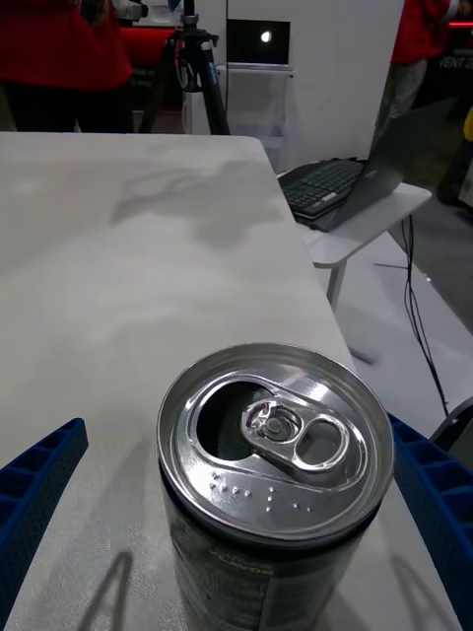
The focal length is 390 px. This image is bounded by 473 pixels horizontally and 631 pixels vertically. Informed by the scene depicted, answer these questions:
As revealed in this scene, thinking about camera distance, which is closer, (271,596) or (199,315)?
(271,596)

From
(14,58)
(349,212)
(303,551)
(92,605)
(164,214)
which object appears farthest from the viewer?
(14,58)

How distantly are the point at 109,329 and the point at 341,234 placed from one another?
0.648 meters

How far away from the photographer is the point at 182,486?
0.249 ft

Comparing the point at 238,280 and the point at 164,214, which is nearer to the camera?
the point at 238,280

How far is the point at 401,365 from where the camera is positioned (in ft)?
4.609

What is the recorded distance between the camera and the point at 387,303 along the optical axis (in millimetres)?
1714

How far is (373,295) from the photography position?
1763 mm

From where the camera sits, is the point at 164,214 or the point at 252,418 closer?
the point at 252,418

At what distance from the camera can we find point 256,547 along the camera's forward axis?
7.0 cm

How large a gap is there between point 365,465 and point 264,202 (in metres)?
0.427

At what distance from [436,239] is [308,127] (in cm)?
99.2

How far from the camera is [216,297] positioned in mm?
307

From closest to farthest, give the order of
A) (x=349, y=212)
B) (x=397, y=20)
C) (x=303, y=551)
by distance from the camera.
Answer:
(x=303, y=551) → (x=349, y=212) → (x=397, y=20)

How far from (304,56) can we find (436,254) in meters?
1.282

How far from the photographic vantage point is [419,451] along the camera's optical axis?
0.393ft

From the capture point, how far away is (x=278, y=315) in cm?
29.0

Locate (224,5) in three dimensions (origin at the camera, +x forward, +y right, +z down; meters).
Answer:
(1.873, -0.054, -1.525)

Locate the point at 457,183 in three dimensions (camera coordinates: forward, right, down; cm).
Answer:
(258.2, 149.7, -89.9)

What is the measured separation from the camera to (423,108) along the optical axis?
75.6cm

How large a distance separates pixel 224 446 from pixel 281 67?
7.844 feet

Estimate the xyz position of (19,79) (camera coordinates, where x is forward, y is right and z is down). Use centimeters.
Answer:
(121.1, -68.2, -75.2)

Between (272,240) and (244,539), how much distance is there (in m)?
0.344
